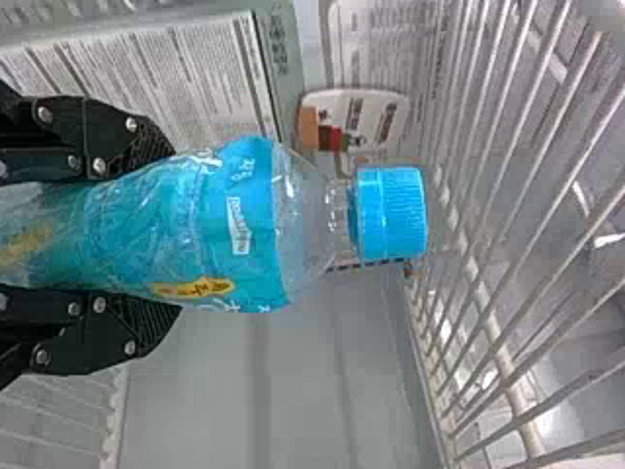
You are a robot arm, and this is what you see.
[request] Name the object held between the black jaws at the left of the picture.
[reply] a plastic bottle
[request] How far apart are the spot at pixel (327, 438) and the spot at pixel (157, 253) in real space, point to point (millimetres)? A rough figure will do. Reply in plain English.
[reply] Straight-line distance, the spot at pixel (327, 438) to the spot at pixel (157, 253): 314 millimeters.
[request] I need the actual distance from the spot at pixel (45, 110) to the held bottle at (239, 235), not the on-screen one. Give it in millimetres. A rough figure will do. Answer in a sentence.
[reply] Measured in 3D, the distance from the spot at pixel (45, 110) to the held bottle at (239, 235) is 62 millimeters.
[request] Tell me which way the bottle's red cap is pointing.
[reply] The bottle's cap is blue, not red, and it points to the right.
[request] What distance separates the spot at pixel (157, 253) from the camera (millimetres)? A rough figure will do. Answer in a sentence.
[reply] The distance between the lens and the spot at pixel (157, 253) is 121 millimeters.
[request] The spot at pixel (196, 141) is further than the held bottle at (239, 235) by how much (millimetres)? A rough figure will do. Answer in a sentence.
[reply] The depth of the spot at pixel (196, 141) minus the depth of the held bottle at (239, 235) comes out to 152 millimeters.
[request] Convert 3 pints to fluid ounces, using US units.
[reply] Three US pints equal 48 US fluid ounces.
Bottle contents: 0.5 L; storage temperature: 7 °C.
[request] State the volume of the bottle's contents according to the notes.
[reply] 0.5 L
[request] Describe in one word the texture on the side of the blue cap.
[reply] ridged
